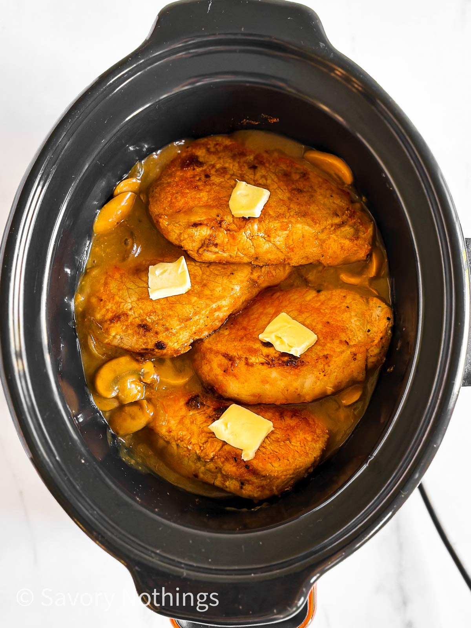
**distance camera the pat of butter at <241, 429>
(Unit: millimetres) Just the number.**
413

**Can you estimate how wide the pat of butter at <241, 429> actually is? (Unit: millimetres) Just the number.**
29

**Estimate how far the sliced mushroom at <124, 378> lies from the pat of butter at <241, 429> in the physical scene. (Unit: millimetres) Just the number.**
78

**Any idea how wide the sliced mushroom at <124, 378> is? (Unit: millimetres) Just the number.**
28

**depth from camera for the sliced mushroom at <124, 378>
(Unit: millimetres) Just the number.**
424

